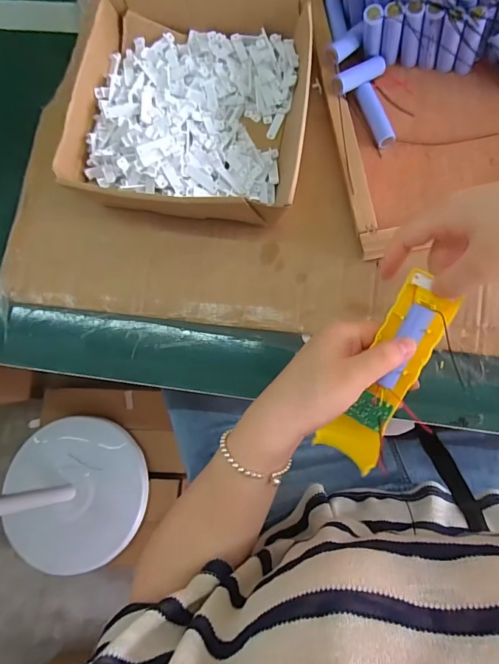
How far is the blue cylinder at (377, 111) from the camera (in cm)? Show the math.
Edge pixels: (362, 84), (388, 145)
True size: about 6.7 cm
Apparent size = sqrt((388 - 362)^2 + (145 - 84)^2) = 66 px
Focal length: about 420 px
Depth = focal length * true size / apparent size = 420 * 6.7 / 66 = 42.6 cm
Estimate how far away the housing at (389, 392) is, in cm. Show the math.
Edge pixels: (431, 279), (331, 447)
True size: about 15.2 cm
Apparent size = sqrt((431 - 331)^2 + (447 - 279)^2) = 196 px
Depth = focal length * true size / apparent size = 420 * 15.2 / 196 = 32.6 cm
